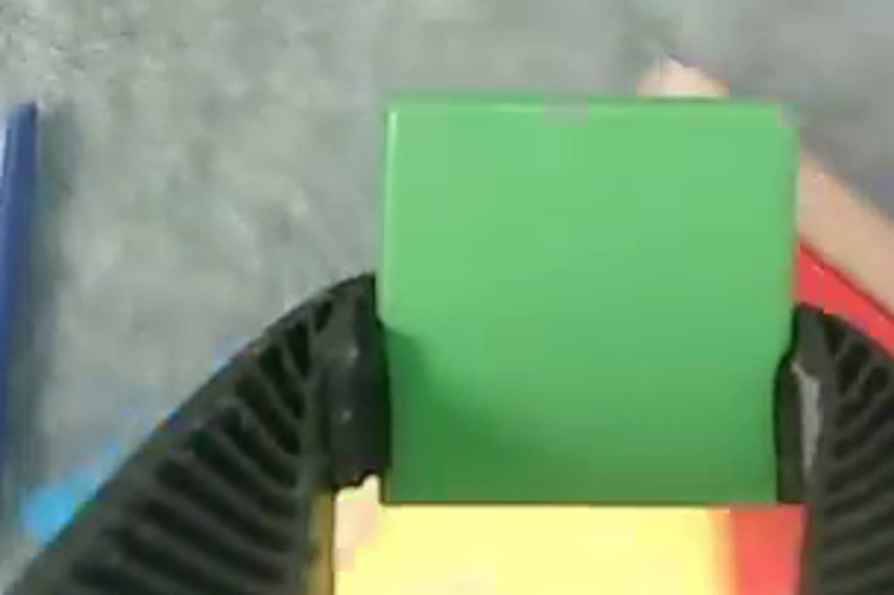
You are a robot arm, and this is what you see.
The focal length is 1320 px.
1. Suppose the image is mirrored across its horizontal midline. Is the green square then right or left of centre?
right
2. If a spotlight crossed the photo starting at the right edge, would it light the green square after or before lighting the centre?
before
